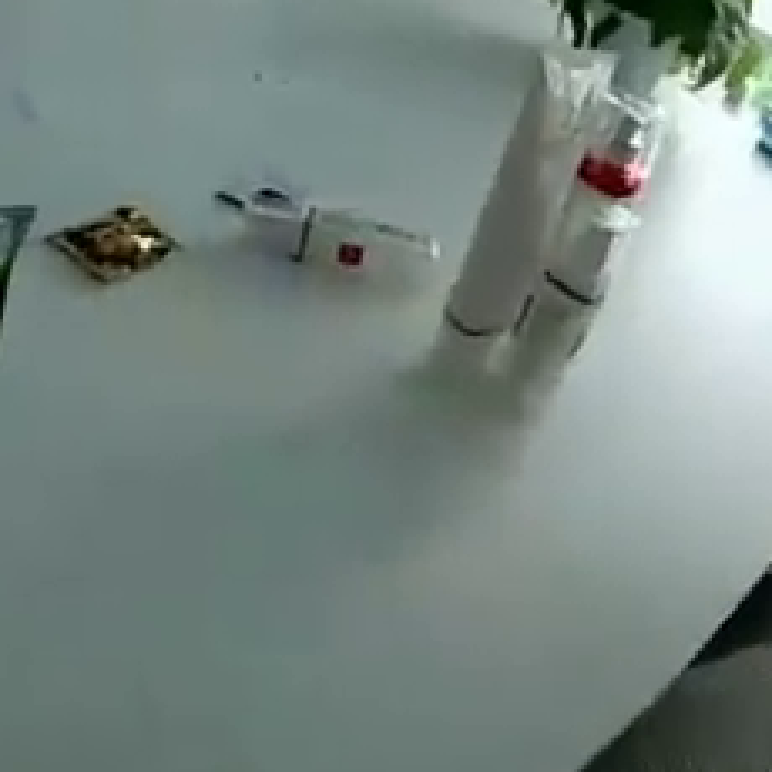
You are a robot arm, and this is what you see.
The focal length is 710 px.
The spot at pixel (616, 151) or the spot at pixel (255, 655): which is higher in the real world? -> The spot at pixel (616, 151).
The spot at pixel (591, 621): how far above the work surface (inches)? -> 0.0 inches.
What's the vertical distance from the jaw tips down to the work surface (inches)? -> 5.2 inches.
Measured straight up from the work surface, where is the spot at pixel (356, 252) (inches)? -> 0.7 inches.
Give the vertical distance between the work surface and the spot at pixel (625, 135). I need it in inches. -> 5.9 inches.
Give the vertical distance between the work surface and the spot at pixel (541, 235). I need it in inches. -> 3.8 inches.
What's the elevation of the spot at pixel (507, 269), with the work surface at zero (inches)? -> 2.9 inches.
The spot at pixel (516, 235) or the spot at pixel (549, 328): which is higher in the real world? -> The spot at pixel (516, 235).
